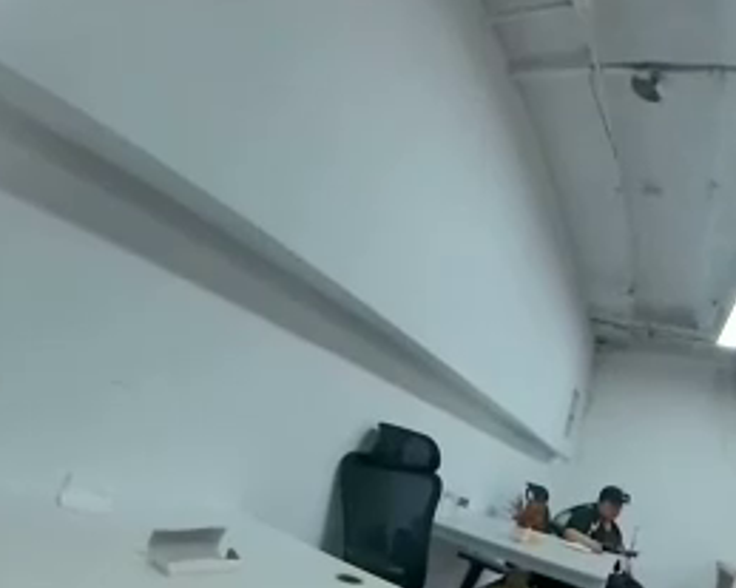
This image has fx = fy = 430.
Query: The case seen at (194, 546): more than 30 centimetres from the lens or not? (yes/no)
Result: yes
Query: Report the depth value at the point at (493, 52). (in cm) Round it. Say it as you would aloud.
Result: one hundred fifty centimetres
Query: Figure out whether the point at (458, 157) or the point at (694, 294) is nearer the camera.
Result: the point at (458, 157)
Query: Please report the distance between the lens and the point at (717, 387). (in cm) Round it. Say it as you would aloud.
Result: three hundred twenty-nine centimetres
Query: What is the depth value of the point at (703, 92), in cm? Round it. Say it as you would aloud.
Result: one hundred forty-five centimetres
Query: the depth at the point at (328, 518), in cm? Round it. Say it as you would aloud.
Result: one hundred seventeen centimetres
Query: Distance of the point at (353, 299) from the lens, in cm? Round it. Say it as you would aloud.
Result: one hundred six centimetres
